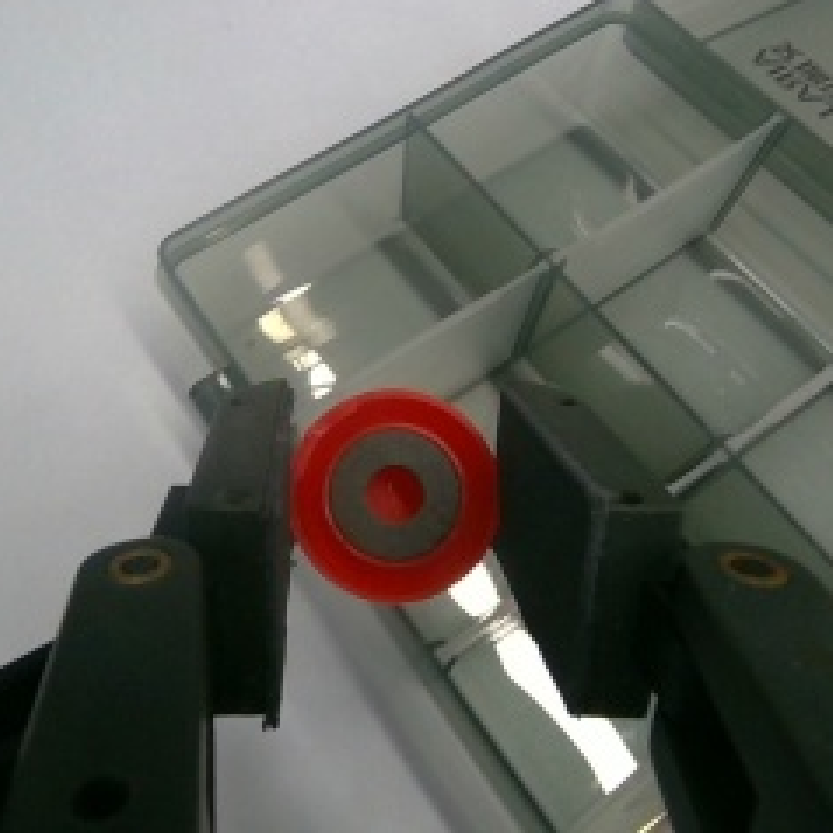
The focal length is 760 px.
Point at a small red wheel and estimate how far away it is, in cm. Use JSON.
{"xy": [393, 463], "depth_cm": 8.9}
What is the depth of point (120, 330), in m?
0.196
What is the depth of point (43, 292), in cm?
20.2
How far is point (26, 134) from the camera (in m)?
0.222
